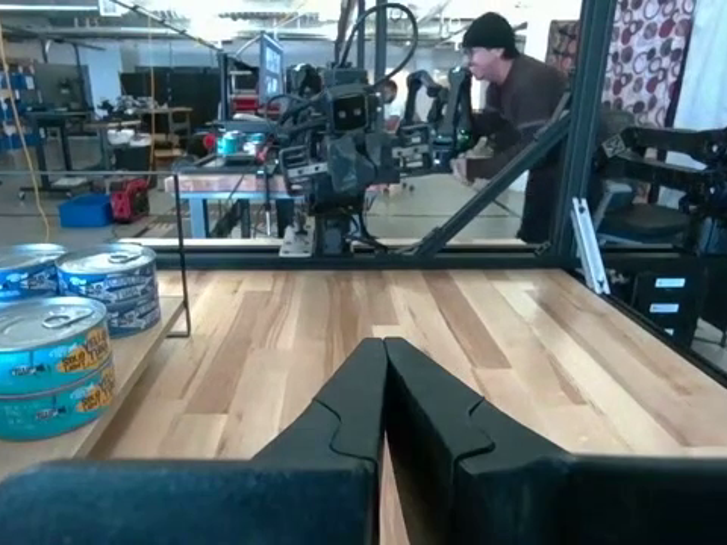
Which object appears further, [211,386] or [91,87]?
[91,87]

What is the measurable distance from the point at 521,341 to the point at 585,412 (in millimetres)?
133

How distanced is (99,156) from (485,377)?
4477 mm

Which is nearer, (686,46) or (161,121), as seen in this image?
(686,46)

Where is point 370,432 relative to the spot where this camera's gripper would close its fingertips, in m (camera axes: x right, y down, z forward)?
(-0.004, 0.001, -0.045)

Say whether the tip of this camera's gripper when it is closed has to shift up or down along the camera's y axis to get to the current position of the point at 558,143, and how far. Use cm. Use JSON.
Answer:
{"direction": "up", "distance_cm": 21.2}

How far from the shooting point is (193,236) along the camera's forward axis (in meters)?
1.774

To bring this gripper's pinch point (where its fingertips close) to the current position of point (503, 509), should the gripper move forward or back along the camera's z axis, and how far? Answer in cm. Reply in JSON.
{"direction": "back", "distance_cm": 6.2}

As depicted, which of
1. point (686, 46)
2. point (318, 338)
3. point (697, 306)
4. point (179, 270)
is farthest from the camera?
point (686, 46)

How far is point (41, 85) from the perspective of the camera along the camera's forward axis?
388.3 cm

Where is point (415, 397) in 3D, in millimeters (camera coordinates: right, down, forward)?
(8, 20, 77)

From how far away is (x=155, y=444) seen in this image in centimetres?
36.2

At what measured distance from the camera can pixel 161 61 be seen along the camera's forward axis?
158.31 inches

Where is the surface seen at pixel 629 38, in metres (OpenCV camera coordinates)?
(1.414, -1.246, 2.667)

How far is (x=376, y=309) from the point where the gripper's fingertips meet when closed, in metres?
0.508

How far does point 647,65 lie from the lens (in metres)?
2.573

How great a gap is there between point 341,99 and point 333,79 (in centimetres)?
4.7

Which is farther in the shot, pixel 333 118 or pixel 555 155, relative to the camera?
pixel 555 155

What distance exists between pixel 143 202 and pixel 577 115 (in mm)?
4385

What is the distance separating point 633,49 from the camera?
2.639 m

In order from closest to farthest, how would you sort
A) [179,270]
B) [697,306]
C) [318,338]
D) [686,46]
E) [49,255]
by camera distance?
[49,255]
[318,338]
[179,270]
[697,306]
[686,46]

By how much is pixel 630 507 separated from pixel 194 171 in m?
1.862

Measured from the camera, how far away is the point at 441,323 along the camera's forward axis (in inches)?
23.07

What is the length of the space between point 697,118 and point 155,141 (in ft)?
12.389

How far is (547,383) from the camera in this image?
0.461 meters

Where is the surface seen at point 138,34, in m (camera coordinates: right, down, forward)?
(-1.843, -1.953, 3.934)

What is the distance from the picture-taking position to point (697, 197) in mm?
787
